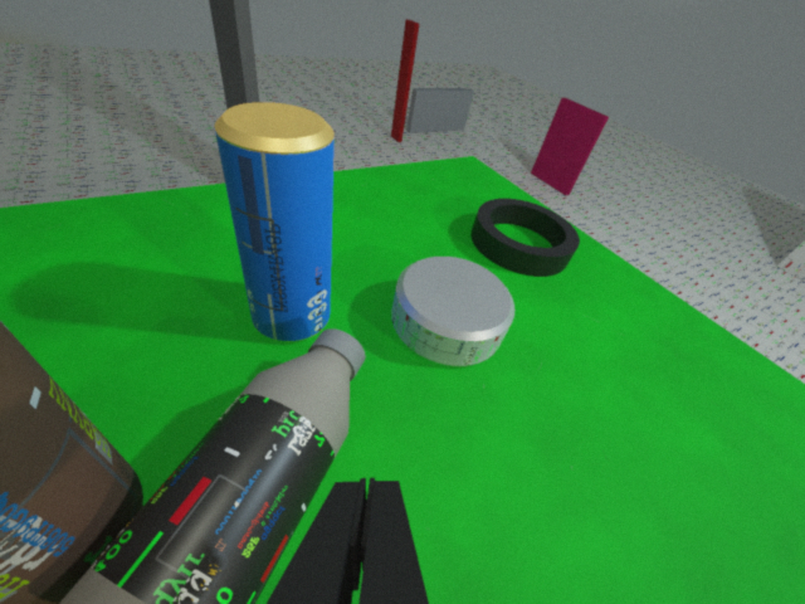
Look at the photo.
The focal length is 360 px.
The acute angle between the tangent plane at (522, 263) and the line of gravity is 0 deg.
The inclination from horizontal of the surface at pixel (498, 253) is 90 deg.
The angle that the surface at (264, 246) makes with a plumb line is 0 deg.
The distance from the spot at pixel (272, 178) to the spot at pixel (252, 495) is 5.0 in.
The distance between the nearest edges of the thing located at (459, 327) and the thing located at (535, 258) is 2.3 in.
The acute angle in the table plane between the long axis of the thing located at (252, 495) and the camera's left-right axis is 68 deg.
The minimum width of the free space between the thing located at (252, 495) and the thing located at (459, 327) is 1.7 in.
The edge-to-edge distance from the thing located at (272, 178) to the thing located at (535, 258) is 6.5 in.
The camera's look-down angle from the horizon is 43 deg.
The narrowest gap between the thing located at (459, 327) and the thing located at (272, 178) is 1.8 in.
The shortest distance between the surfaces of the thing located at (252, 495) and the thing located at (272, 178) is 0.8 in.
